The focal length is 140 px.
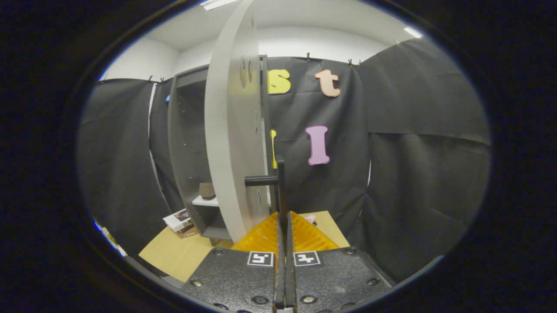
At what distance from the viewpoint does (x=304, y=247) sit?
7.2 centimetres

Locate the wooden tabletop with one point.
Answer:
(182, 254)

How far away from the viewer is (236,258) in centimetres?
5.4

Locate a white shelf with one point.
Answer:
(204, 201)

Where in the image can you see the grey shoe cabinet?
[187, 143]

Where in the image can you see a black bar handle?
(280, 182)
